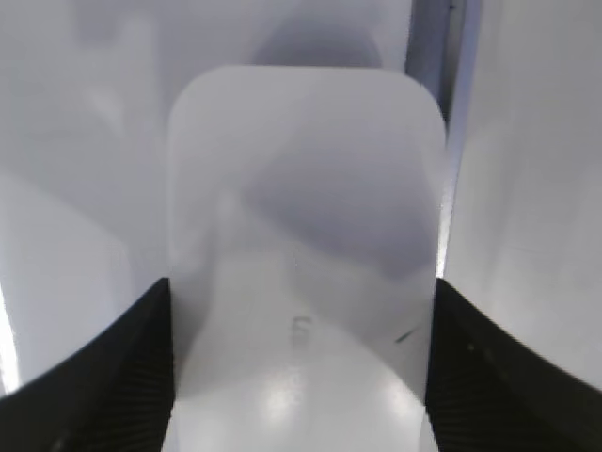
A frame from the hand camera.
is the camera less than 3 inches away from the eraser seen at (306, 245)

No

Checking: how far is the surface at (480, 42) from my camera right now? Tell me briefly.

Roughly 5.0 inches from the viewpoint.

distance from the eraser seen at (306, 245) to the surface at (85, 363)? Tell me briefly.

Straight line: 1.9 inches.

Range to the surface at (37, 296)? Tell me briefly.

About 5.9 inches from the camera.

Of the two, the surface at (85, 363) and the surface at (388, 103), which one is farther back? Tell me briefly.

The surface at (388, 103) is the farther one.

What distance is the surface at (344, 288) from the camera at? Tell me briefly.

The surface at (344, 288) sits about 4.2 inches away.

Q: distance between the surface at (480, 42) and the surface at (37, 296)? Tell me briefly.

Around 6.1 inches, point to point.

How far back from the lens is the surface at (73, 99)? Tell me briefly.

Approximately 5.0 inches.

